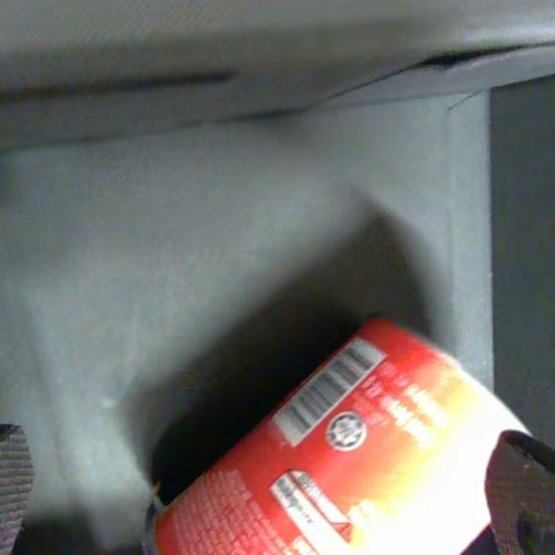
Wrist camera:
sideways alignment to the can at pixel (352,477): right by 2.6cm
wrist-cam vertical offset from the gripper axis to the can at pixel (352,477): down by 3.1cm
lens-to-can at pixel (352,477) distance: 12.9cm
